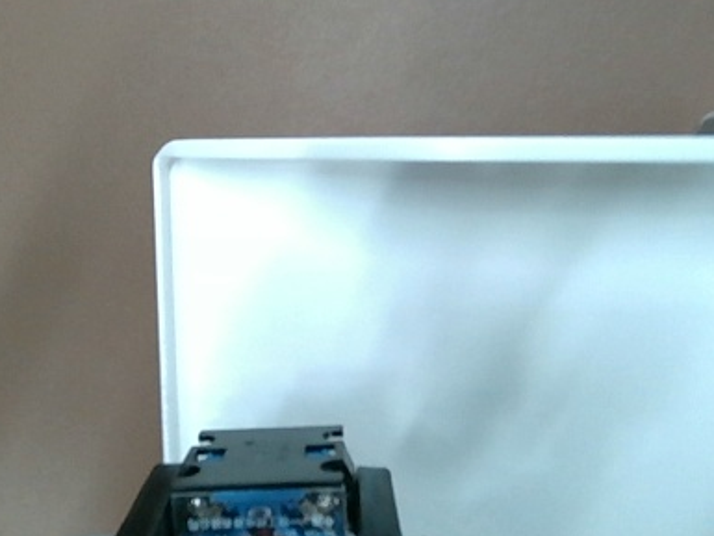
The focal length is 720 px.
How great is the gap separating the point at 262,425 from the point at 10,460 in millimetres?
230

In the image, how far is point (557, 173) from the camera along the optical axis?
21.2cm

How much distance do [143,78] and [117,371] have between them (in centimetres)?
15.3

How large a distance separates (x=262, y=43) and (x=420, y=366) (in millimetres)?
192

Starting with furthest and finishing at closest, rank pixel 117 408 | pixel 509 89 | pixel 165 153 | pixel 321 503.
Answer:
pixel 117 408 > pixel 509 89 > pixel 165 153 > pixel 321 503

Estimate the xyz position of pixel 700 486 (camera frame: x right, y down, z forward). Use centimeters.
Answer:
(10.5, 6.7, 22.6)

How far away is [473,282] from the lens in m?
0.221

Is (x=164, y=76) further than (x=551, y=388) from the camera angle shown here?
Yes

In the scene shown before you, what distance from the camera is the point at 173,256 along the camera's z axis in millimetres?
227

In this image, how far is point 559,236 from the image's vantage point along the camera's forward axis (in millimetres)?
215

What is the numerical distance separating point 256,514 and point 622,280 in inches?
5.26

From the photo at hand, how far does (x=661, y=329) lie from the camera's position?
0.217 meters

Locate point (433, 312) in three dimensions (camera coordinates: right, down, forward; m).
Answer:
(0.023, 0.014, 0.225)

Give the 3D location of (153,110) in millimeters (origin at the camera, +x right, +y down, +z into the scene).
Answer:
(-102, -79, 352)

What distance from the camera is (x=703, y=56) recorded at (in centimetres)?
33.2

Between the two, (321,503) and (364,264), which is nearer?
(321,503)

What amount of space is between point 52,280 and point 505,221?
257 millimetres

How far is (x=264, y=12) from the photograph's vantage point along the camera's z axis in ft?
1.116

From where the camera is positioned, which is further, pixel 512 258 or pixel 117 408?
pixel 117 408

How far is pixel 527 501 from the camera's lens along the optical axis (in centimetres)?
23.3

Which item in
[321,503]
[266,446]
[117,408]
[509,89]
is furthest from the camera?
[117,408]

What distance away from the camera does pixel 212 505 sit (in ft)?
0.437

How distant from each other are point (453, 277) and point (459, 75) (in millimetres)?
152
